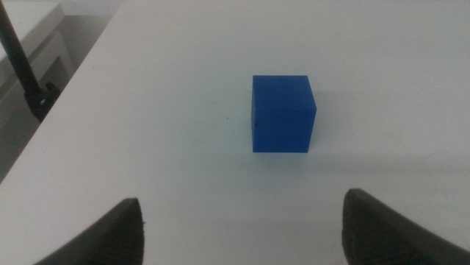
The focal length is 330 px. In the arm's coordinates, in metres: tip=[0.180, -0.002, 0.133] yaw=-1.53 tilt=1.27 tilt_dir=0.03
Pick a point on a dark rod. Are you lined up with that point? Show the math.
Dark rod: pixel (10, 41)
Going straight down, the gripper lands: below the image
Error right in the image ≈ -0.273 m
Error up in the image ≈ 0.318 m
Image right, in the arm's axes = (cos(yaw), sin(yaw)) = (cos(-1.53), sin(-1.53)) = (0.041, -0.999)
Image up, in the arm's axes = (-sin(yaw), cos(yaw)) = (0.999, 0.041)
Move = error right * image right + error up * image up = -0.273 * (0.041, -0.999) + 0.318 * (0.999, 0.041) = (0.306, 0.286) m
New position = tip + move = (0.180, -0.002) + (0.306, 0.286) = (0.486, 0.284) m
Distance to move = sqrt(0.306^2 + 0.286^2) = 0.419 m
Lined up (within 0.02 m)? 0.419 >= 0.02, so no
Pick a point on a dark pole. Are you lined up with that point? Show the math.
Dark pole: pixel (41, 99)
Going straight down, the gripper lands: below the image
Error right in the image ≈ -0.260 m
Error up in the image ≈ 0.310 m
Image right, in the arm's axes = (cos(yaw), sin(yaw)) = (cos(-1.53), sin(-1.53)) = (0.041, -0.999)
Image up, in the arm's axes = (-sin(yaw), cos(yaw)) = (0.999, 0.041)
Move = error right * image right + error up * image up = -0.260 * (0.041, -0.999) + 0.310 * (0.999, 0.041) = (0.299, 0.272) m
New position = tip + move = (0.180, -0.002) + (0.299, 0.272) = (0.479, 0.270) m
Distance to move = sqrt(0.299^2 + 0.272^2) = 0.404 m
Lined up (within 0.02 m)? 0.404 >= 0.02, so no
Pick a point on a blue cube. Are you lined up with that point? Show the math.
Blue cube: pixel (283, 103)
Going straight down, the gripper lands: below the image
Error right in the image ≈ 0.035 m
Error up in the image ≈ 0.143 m
Image right, in the arm's axes = (cos(yaw), sin(yaw)) = (cos(-1.53), sin(-1.53)) = (0.041, -0.999)
Image up, in the arm's axes = (-sin(yaw), cos(yaw)) = (0.999, 0.041)
Move = error right * image right + error up * image up = 0.035 * (0.041, -0.999) + 0.143 * (0.999, 0.041) = (0.144, -0.029) m
New position = tip + move = (0.180, -0.002) + (0.144, -0.029) = (0.324, -0.031) m
Distance to move = sqrt(0.144^2 + (-0.029)^2) = 0.147 m
Lined up (within 0.02 m)? 0.147 >= 0.02, so no
